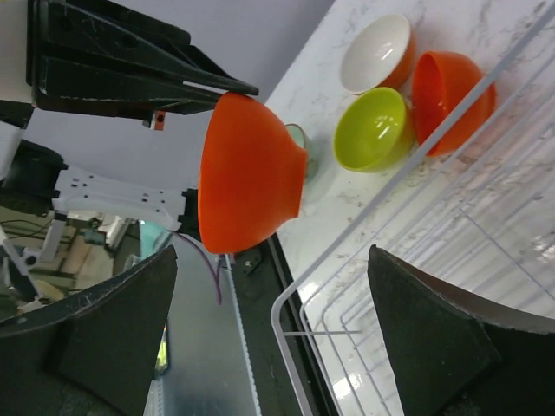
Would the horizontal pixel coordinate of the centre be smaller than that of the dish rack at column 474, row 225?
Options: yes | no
yes
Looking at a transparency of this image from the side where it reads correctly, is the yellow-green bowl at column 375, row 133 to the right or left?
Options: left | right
right
